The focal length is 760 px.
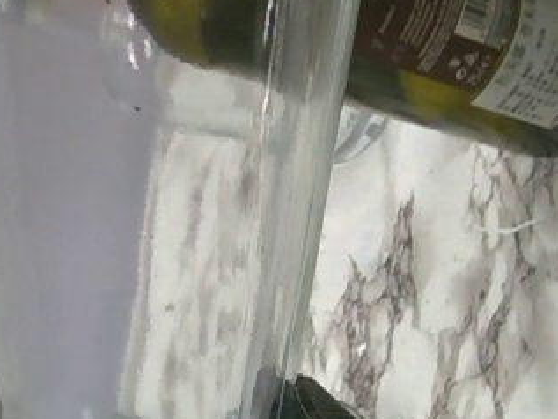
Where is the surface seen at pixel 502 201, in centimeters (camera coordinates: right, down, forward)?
(10.5, -0.2, 38.8)

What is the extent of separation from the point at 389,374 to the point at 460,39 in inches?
8.20

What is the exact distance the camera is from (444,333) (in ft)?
1.318

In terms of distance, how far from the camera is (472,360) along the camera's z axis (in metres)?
0.383

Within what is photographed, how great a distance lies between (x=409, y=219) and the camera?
44.0cm

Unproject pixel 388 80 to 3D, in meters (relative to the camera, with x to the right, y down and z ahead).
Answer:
(0.037, -0.045, 0.283)

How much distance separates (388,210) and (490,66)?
17.1 centimetres

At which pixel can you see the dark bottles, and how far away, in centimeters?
(451, 25), 27.9 centimeters

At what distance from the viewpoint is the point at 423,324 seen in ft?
1.363

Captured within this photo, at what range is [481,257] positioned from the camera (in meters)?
0.392

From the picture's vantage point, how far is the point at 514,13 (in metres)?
0.292

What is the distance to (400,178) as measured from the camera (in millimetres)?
452

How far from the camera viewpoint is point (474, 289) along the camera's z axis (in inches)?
15.43

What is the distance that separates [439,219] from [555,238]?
0.238ft
